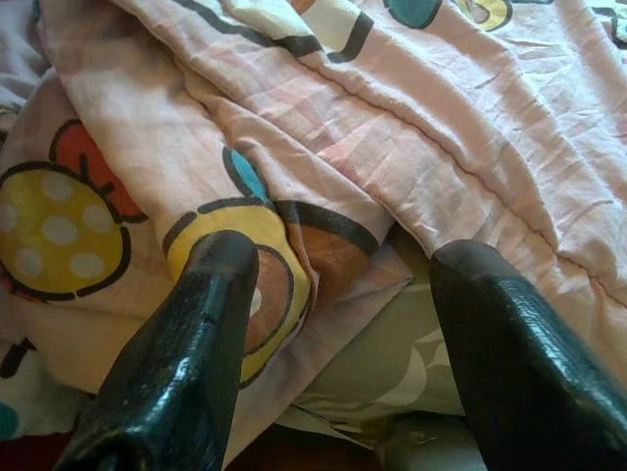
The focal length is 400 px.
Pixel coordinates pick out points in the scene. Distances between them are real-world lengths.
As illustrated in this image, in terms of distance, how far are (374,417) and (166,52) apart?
25.9 centimetres

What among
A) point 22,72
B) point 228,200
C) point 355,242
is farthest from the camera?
point 22,72

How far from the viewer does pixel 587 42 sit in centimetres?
30.5

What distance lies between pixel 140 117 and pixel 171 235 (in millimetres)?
58

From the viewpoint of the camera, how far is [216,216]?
0.159 m

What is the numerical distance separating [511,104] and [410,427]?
22.7cm

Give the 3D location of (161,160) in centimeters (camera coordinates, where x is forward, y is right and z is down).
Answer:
(16.4, -6.5, -3.2)

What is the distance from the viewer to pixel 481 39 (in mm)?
283

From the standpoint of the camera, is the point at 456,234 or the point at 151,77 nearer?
the point at 151,77

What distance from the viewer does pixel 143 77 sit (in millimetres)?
179

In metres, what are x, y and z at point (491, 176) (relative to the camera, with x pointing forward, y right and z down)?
(0.215, 0.097, -0.033)

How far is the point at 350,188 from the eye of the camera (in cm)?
18.5

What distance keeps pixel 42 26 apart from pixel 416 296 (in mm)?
235

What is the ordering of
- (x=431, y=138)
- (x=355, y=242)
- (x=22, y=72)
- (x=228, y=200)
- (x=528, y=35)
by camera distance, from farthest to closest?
(x=528, y=35) → (x=22, y=72) → (x=431, y=138) → (x=355, y=242) → (x=228, y=200)

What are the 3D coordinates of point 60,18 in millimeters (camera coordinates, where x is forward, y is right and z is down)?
(181, -119, -102)

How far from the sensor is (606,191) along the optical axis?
0.234 m

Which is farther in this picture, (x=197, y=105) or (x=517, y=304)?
(x=197, y=105)

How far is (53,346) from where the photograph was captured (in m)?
0.190

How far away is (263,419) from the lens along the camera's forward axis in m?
0.217

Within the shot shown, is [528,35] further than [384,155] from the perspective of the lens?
Yes

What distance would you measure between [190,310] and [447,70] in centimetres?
25.9

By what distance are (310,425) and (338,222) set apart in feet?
0.621

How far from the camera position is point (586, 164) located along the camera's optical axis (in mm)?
243
